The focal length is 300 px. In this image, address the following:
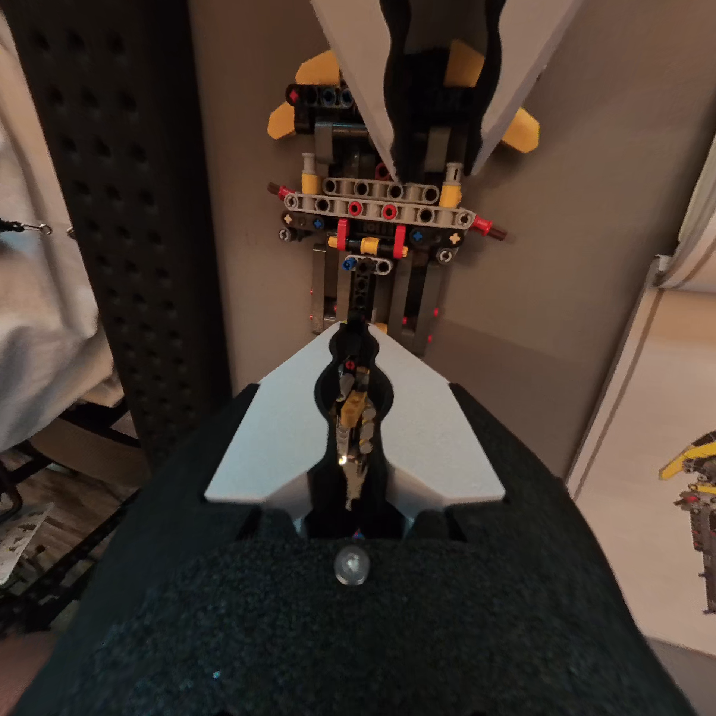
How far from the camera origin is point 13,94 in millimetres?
203

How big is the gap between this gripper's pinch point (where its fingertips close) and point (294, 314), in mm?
66

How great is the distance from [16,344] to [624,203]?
0.382 m

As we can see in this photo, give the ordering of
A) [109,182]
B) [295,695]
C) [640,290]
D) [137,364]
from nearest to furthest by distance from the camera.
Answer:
[295,695]
[640,290]
[109,182]
[137,364]

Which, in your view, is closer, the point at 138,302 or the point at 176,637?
the point at 176,637

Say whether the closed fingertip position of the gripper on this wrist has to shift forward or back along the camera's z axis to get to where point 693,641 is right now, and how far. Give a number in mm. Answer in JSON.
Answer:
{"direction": "forward", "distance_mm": 66}

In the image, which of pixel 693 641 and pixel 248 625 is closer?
pixel 248 625

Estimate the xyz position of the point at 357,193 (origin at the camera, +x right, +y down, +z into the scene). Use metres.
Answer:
(0.000, -0.076, 0.138)

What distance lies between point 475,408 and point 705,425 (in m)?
0.161

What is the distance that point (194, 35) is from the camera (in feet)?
0.488

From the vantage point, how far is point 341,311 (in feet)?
0.559

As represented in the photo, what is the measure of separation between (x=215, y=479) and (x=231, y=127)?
18.3 cm

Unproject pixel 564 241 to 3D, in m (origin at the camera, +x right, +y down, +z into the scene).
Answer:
(0.097, -0.055, 0.142)

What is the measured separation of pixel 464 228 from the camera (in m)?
0.127

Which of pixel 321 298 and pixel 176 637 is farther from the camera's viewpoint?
pixel 321 298

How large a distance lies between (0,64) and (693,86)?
1.267 feet

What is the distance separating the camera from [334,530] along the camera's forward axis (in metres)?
0.194

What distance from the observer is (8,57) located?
20.4cm

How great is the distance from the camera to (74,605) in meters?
2.588

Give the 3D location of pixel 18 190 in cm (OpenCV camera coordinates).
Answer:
(-23.3, -11.5, 20.6)

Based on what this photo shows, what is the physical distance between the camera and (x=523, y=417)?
7.26 inches

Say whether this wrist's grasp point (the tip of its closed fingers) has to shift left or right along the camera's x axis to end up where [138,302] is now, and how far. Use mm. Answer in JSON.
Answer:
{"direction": "left", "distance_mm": 151}

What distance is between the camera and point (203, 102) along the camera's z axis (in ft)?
0.527

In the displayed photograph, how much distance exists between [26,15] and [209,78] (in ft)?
0.286

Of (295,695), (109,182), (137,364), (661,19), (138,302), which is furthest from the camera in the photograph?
(137,364)

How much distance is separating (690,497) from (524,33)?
9.50 inches

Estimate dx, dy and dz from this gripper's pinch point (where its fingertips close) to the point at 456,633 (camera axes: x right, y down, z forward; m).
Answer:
(0.015, 0.054, -0.110)
